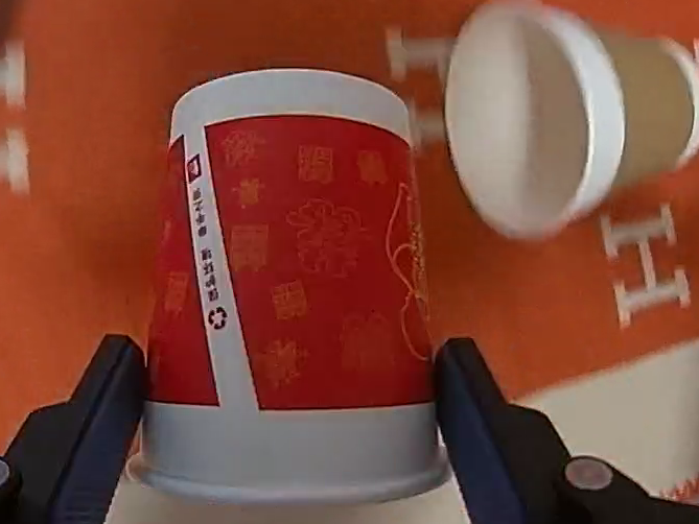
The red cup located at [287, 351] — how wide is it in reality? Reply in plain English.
Width-wise, the red cup located at [287, 351] comes in at 0.051 m.

